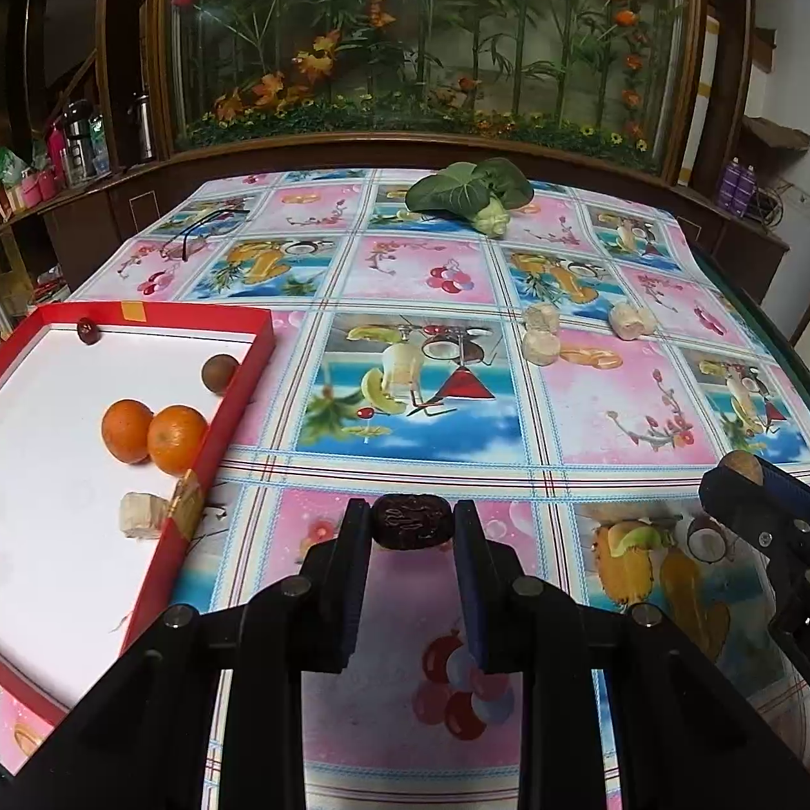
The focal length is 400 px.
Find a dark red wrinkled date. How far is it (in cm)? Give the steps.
Location: (413, 520)
Edges: (370, 522), (453, 522)
Span in the image = 453 - 370 = 83 px
Physical span ~ 2.4 cm
Depth = focal length * physical span / span in the image = 400 * 2.4 / 83 = 11.6 cm
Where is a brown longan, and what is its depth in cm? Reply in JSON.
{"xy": [220, 372], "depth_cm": 21.0}
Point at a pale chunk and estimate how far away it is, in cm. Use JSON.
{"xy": [142, 515], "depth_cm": 14.0}
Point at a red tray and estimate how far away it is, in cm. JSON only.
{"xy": [210, 446], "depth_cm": 17.4}
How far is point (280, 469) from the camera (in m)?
0.194
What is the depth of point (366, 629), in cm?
14.2
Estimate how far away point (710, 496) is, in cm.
11.2
